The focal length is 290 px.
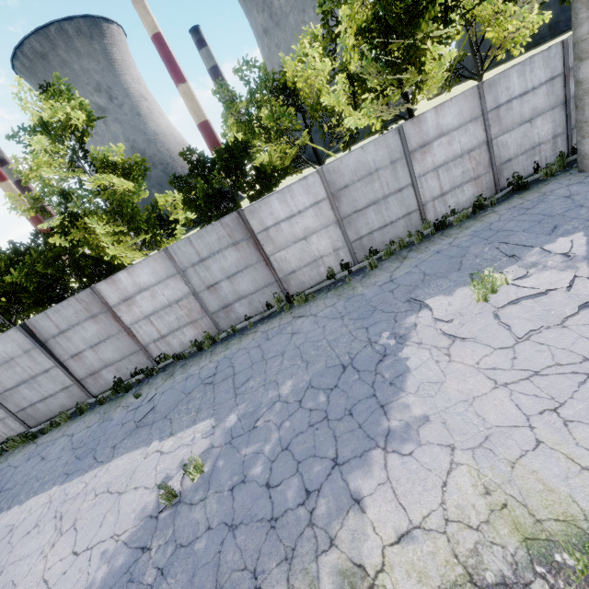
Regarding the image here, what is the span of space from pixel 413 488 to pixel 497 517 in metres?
0.97

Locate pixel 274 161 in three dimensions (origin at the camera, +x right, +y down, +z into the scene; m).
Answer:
(-1.00, -6.73, 14.90)

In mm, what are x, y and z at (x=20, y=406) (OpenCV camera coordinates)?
(-10582, 4322, 11383)

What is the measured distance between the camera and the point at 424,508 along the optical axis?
3.84m

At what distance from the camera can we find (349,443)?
5.10 metres

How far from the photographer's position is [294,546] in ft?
13.6

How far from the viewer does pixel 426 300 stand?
734 cm

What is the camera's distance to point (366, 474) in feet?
14.8

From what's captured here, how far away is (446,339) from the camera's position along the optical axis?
6.09 meters

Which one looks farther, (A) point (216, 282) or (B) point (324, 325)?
(A) point (216, 282)

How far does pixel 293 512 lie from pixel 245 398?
322 cm

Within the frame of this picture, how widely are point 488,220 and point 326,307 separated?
597 cm

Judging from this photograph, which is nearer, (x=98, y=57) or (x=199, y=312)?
(x=199, y=312)

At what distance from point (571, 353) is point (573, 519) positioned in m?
2.54

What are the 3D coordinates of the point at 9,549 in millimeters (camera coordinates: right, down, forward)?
(-6396, 5735, 6613)

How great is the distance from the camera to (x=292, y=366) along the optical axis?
765 centimetres

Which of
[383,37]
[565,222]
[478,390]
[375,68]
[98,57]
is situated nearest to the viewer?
[478,390]

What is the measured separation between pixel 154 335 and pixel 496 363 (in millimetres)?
10663

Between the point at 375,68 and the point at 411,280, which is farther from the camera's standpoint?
the point at 375,68

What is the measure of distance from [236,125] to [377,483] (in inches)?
573

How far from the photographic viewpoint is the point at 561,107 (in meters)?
10.1

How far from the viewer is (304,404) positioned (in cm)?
634

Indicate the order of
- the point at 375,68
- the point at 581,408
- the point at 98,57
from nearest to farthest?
the point at 581,408 → the point at 375,68 → the point at 98,57
